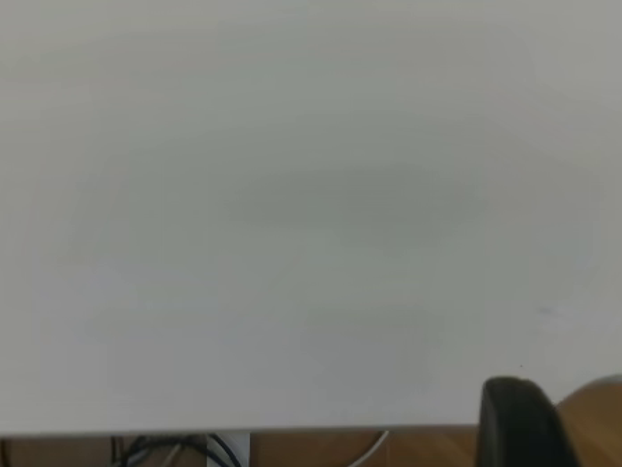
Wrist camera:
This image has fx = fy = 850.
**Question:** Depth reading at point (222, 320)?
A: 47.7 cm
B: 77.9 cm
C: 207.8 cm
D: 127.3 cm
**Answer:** A

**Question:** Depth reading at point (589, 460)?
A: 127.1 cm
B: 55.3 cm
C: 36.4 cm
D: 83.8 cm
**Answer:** A

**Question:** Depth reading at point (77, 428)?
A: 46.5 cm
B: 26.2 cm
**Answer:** A

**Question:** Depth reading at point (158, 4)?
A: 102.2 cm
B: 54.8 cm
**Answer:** B

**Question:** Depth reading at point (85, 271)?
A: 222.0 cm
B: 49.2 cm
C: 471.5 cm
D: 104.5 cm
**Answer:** B

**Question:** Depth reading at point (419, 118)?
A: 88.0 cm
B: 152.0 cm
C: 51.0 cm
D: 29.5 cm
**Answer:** C

